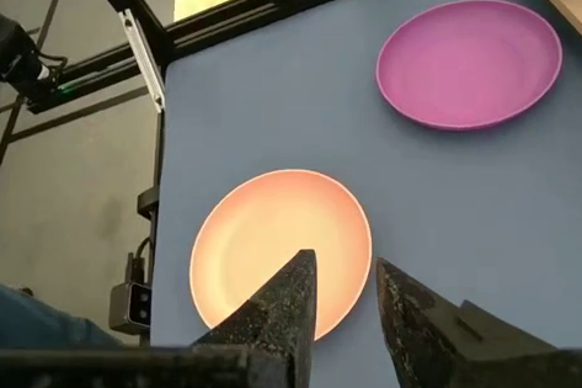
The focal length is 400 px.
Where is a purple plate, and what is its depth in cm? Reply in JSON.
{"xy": [470, 58], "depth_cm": 46.5}
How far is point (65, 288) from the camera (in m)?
1.608
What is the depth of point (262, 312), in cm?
7.0
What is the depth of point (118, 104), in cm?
208.9
